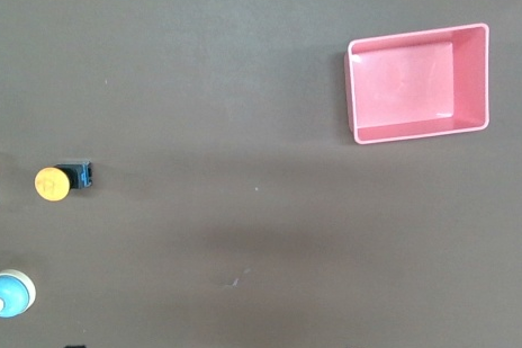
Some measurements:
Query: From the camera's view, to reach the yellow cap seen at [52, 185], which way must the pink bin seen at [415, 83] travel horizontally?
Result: Left.
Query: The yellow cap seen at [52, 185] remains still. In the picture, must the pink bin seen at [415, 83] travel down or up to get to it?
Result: Down.
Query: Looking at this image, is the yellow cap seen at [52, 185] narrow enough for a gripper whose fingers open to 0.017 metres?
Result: No.
